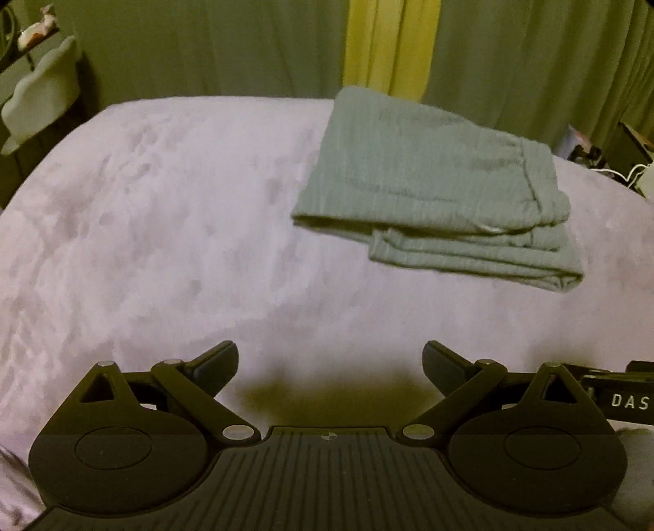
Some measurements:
Between the grey pants at (433, 184) and the point at (576, 246), the one closer to the camera is the grey pants at (433, 184).
Checking the lilac bed cover at (164, 245) against the point at (89, 176), the farther from the camera turns out to be the point at (89, 176).
The point at (481, 288) sits 0.314 m from the camera.
From the viewpoint of this photo, the point at (276, 284) is 0.298 m away.
From the camera's viewpoint, the closer of the point at (259, 383) and the point at (525, 223) is the point at (259, 383).
Measured from the camera, the point at (89, 163) is 0.401 m away.
